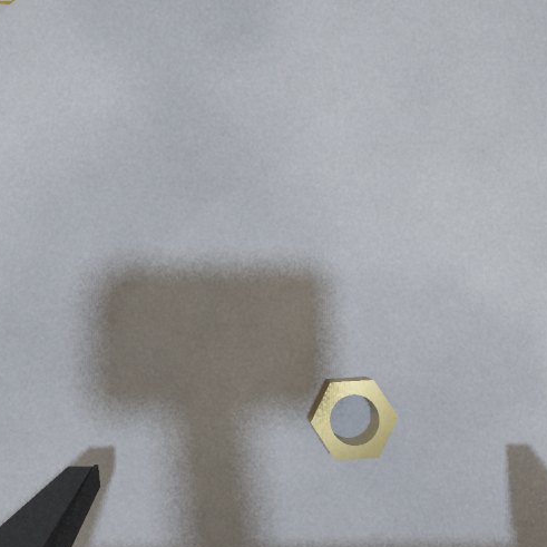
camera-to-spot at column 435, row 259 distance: 0.13 m
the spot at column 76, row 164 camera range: 0.12 m
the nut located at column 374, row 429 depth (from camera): 0.12 m
